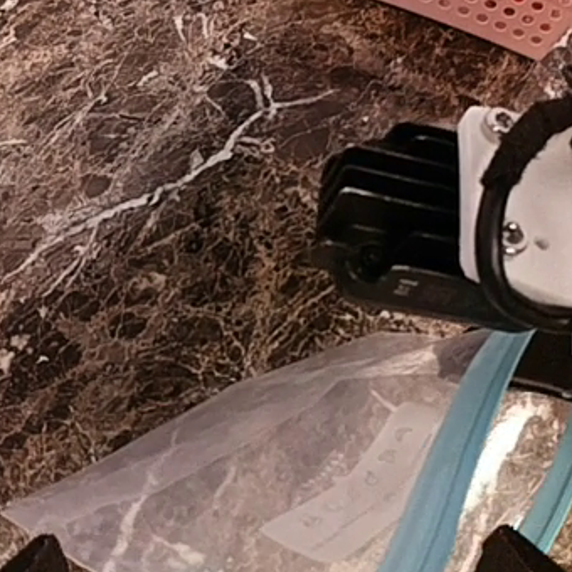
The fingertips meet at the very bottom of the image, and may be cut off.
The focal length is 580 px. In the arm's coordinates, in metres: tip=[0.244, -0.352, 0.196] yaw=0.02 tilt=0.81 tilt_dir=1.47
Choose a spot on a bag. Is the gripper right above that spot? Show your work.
Bag: pixel (280, 510)
Spot straight below the gripper: (228, 513)
Error right in the image ≈ 0.025 m
Error up in the image ≈ 0.001 m
Image right, in the arm's axes = (cos(yaw), sin(yaw)) = (cos(0.02), sin(0.02)) = (1.000, 0.020)
Image up, in the arm's axes = (-sin(yaw), cos(yaw)) = (-0.020, 1.000)
Move = error right * image right + error up * image up = 0.025 * (1.000, 0.020) + 0.001 * (-0.020, 1.000) = (0.025, 0.002) m
Goal = tip + move = (0.244, -0.352) + (0.025, 0.002) = (0.269, -0.350) m
Distance to move = sqrt(0.025^2 + 0.002^2) = 0.025 m
Lined up (within 0.02 m)? 0.025 >= 0.02, so no
